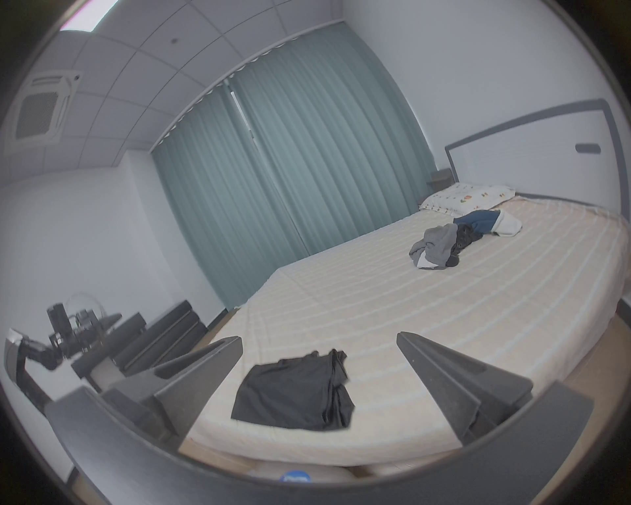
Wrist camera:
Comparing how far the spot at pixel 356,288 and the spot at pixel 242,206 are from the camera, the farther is the spot at pixel 242,206.
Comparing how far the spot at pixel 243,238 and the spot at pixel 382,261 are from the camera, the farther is the spot at pixel 243,238.
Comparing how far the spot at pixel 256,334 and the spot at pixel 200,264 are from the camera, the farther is the spot at pixel 200,264.
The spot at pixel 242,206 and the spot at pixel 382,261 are 5.6ft apart.
